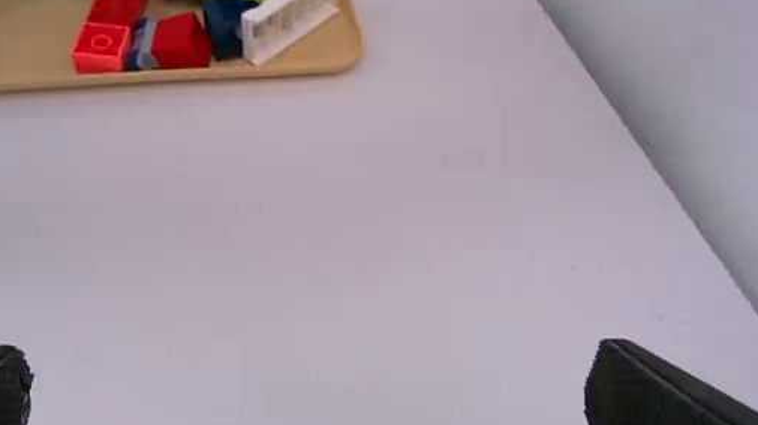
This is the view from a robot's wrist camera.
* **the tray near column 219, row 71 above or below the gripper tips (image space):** above
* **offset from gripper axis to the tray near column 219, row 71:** 65 mm to the left; 49 mm down
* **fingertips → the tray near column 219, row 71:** 335 mm
